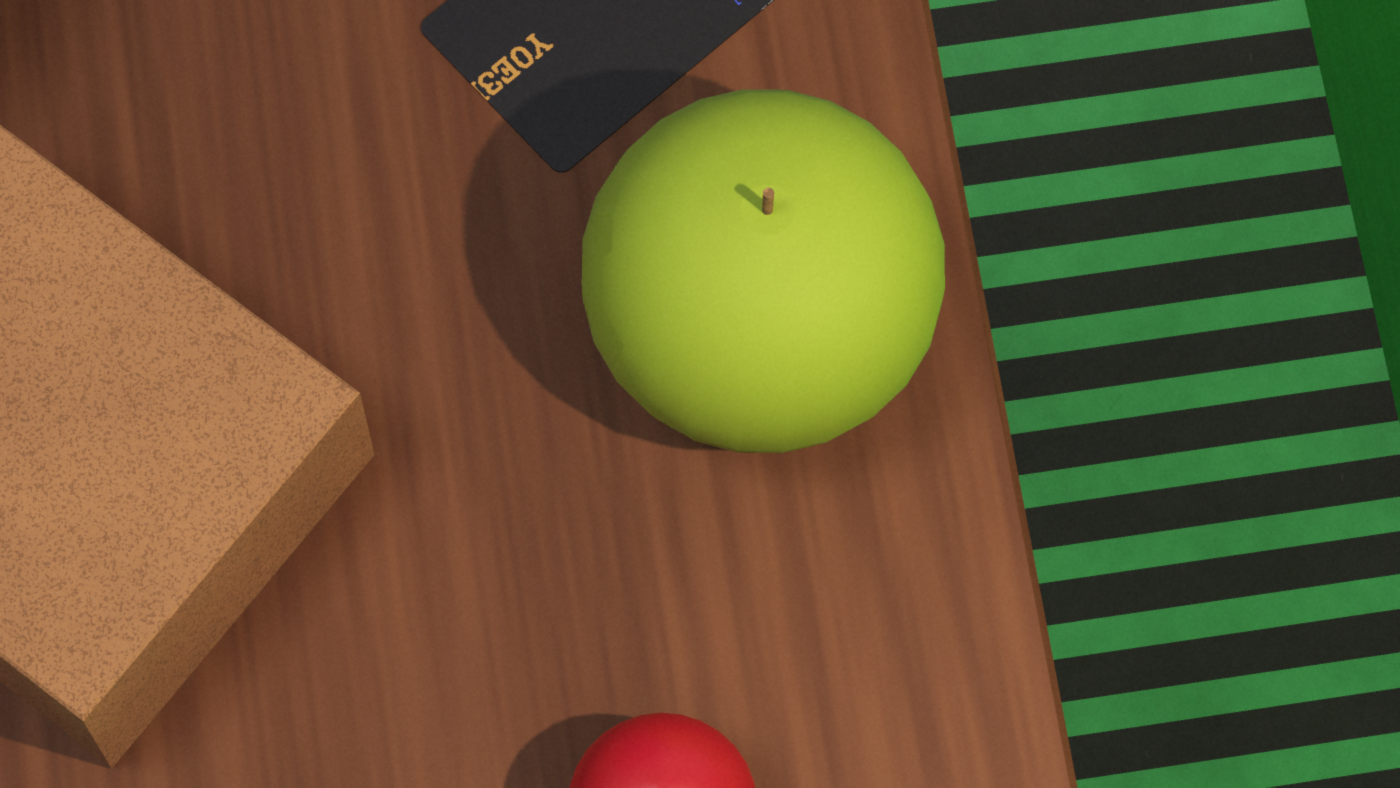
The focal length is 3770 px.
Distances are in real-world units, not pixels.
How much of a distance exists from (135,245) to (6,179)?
0.035 m

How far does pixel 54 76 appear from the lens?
0.929 meters

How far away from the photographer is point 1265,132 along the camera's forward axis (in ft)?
5.701

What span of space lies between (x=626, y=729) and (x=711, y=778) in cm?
2.3

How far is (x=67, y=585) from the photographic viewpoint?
0.838m

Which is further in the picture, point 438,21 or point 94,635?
point 438,21

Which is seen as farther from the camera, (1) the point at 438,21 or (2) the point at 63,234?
(1) the point at 438,21

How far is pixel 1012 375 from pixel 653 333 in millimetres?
869

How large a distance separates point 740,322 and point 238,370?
0.116 meters

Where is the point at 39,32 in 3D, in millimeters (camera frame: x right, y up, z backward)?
(-163, 89, -933)

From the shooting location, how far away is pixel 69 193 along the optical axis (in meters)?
0.868

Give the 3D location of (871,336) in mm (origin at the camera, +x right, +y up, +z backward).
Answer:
(38, 13, -842)

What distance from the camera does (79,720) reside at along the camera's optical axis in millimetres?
833

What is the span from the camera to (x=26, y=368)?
855mm

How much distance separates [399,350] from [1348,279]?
888 millimetres

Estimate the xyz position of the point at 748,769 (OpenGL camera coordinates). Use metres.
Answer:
(0.011, -0.085, -0.849)

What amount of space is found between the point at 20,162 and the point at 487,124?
11.9 centimetres

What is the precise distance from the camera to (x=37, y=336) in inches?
33.75

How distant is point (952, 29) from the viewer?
1753 millimetres

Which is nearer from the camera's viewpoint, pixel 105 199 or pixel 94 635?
pixel 94 635

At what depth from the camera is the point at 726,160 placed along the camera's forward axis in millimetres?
842
